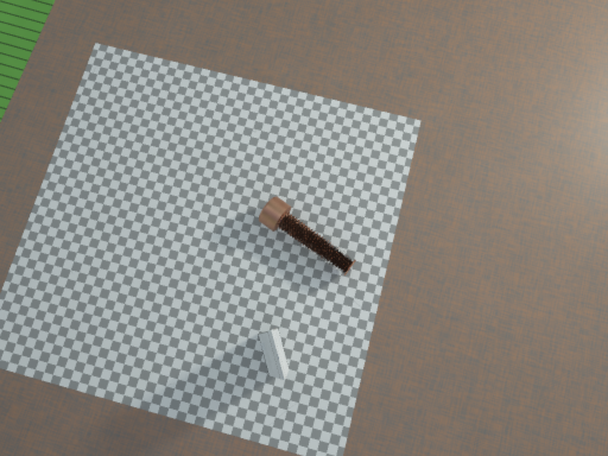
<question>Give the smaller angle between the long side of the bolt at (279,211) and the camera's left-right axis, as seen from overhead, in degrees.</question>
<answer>36</answer>
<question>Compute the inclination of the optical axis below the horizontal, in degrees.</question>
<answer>79</answer>
